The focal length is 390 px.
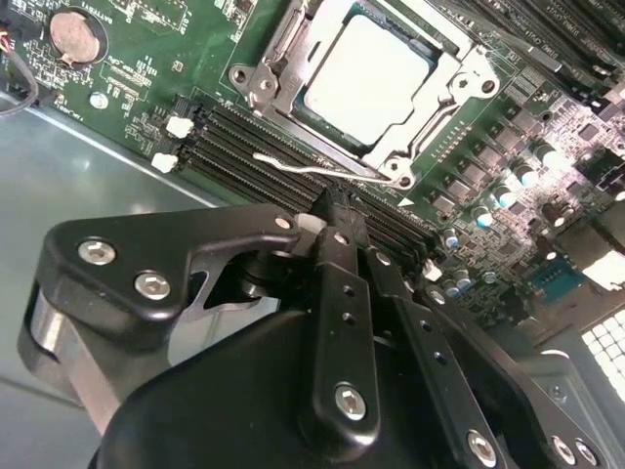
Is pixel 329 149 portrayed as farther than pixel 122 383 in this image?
Yes

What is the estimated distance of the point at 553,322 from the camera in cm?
21.4

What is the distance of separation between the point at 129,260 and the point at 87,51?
13.9 cm

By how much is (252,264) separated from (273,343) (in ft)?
0.11

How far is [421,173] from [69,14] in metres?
0.17

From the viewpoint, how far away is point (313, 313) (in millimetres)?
84

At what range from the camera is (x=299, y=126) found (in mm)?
181

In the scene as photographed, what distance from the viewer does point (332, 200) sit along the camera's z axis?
147mm

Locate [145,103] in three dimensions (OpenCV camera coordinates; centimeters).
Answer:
(-7.8, -6.1, 18.2)

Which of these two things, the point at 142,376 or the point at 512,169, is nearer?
the point at 142,376

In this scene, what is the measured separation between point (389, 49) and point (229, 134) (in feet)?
0.27

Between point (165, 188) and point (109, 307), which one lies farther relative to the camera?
point (165, 188)

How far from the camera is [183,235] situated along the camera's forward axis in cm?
8.5

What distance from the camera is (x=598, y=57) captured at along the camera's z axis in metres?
0.15

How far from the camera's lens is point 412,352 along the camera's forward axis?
0.270ft

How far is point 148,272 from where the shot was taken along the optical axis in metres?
0.07

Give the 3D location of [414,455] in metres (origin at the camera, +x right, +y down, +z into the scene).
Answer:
(0.018, 0.038, 0.065)

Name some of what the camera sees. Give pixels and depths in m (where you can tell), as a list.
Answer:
- thin silver wire locking lever (305, 170)
- long black memory sockets (235, 136): 0.187 m
- thin grey metal cpu cover (467, 76): 0.162 m
- small pale silvery square cpu (366, 76): 0.162 m
